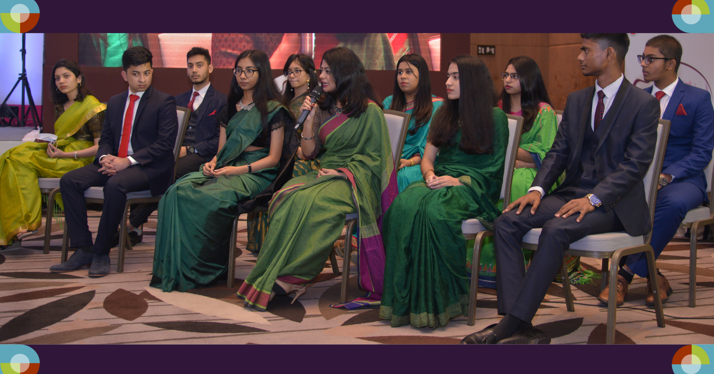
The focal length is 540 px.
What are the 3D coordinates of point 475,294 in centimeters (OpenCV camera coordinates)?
(53, 48, 240)

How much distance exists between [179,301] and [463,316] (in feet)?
4.72

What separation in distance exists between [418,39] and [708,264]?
13.0 ft

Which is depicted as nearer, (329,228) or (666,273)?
(329,228)

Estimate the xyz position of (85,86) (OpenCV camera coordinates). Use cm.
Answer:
(-206, -76, 407)

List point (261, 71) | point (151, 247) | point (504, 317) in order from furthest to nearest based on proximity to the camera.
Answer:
point (151, 247)
point (261, 71)
point (504, 317)

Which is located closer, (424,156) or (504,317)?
(504,317)

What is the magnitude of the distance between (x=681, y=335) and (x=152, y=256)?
3.21m

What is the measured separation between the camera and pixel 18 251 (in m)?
3.87

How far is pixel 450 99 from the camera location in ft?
9.19

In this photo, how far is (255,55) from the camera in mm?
3202

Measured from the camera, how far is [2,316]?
245 cm

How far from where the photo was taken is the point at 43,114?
5946mm

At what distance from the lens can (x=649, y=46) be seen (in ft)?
10.4

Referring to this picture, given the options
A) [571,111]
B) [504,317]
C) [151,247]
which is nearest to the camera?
[504,317]

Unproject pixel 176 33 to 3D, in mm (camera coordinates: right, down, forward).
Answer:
(-2051, -1747, 6098)

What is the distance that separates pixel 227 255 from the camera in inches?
124

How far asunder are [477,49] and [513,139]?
4.68 meters

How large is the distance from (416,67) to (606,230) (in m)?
1.74

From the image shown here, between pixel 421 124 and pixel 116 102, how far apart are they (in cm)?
207

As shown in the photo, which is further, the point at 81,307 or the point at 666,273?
the point at 666,273

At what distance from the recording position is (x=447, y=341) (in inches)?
86.7

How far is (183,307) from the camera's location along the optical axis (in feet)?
8.60
